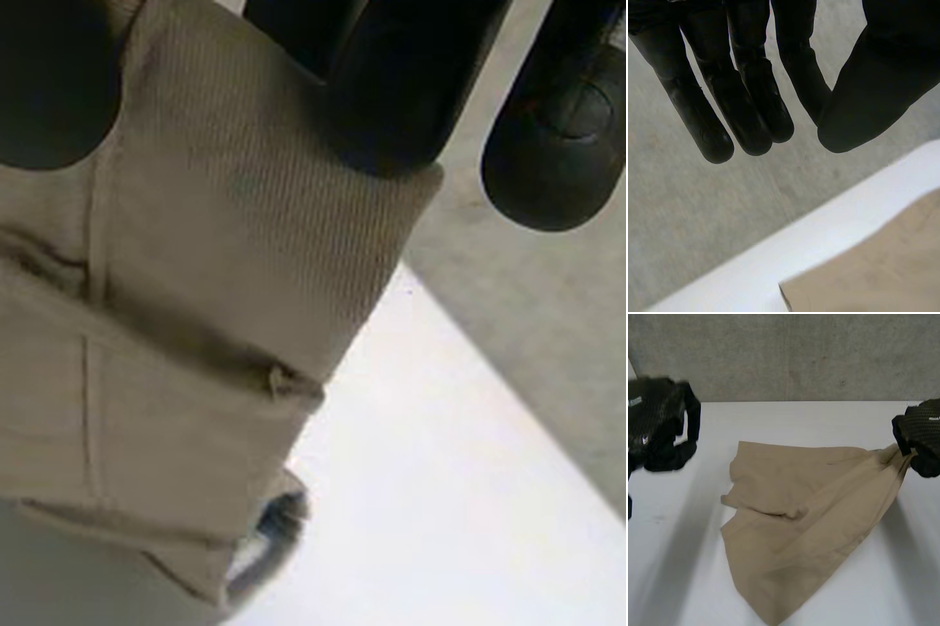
Input: Can you tell how far the spot at pixel x=601, y=490 is from the camera?
Options: 14.5 inches | 7.2 inches | 60.1 inches | 29.6 inches
Output: 29.6 inches
Input: I want to know how far the spot at pixel x=601, y=490 is from the spot at pixel x=532, y=274.
Options: 3.4 inches | 0.9 inches | 1.8 inches | 6.3 inches
Output: 6.3 inches
Input: If you stretched a string from the spot at pixel x=423, y=258 straight to the spot at pixel x=622, y=583, how long would it be?
Options: 10.0 inches | 6.3 inches | 2.5 inches | 4.0 inches
Output: 10.0 inches
